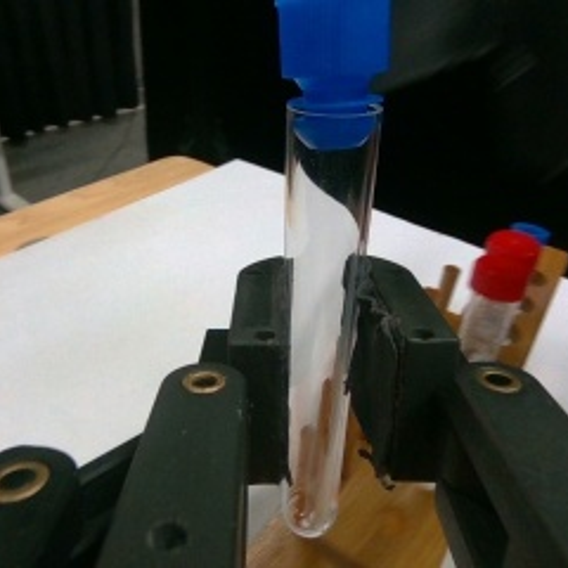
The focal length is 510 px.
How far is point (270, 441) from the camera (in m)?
0.085
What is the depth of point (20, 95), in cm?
205.4
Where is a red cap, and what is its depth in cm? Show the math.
Location: (500, 278)
Endpoints: (474, 272), (527, 285)
Size in the image = √((527 − 474)² + (285 − 272)²) = 55 px
Actual size ≈ 2.0 cm
Distance = focal length × actual size ÷ size in the image = 510 × 2.0 ÷ 55 = 18.5 cm
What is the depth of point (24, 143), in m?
2.145
